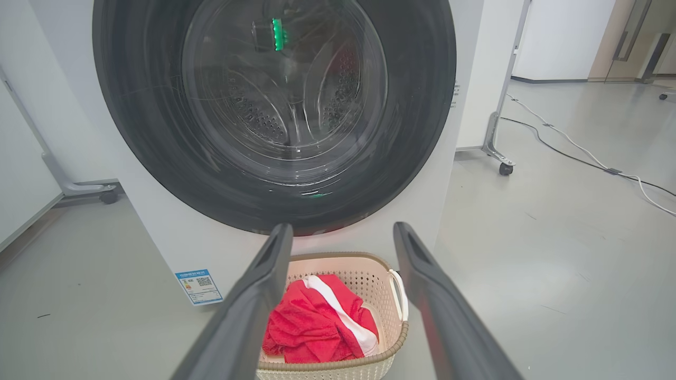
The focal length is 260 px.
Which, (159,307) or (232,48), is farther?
(159,307)

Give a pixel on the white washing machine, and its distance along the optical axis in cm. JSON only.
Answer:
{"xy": [174, 237], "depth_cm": 48.2}

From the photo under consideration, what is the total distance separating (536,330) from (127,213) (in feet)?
4.29

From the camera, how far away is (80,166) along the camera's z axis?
0.99 m

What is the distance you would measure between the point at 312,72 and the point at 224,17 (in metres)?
0.14

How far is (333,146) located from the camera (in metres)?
0.48

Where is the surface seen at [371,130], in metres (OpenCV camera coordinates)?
(0.056, -0.098, 0.446)

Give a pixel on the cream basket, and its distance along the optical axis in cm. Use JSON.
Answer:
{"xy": [369, 274], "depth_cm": 54.7}

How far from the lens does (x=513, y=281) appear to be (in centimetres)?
64.3

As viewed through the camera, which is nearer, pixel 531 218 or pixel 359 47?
pixel 359 47

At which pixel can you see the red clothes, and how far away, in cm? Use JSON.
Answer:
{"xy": [311, 328], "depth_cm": 43.2}

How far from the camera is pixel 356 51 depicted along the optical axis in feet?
1.29

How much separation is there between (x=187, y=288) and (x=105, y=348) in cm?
21.8

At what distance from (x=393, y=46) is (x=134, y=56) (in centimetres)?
34.2

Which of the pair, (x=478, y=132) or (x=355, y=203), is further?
(x=478, y=132)

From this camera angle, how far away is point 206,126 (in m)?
0.41

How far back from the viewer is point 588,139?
1.44 metres

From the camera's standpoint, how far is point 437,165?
49.7 cm

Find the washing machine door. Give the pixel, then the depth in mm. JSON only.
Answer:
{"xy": [274, 111], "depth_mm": 448}

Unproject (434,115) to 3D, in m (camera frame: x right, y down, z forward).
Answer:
(0.146, -0.111, 0.394)

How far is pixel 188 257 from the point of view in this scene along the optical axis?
51.1 centimetres
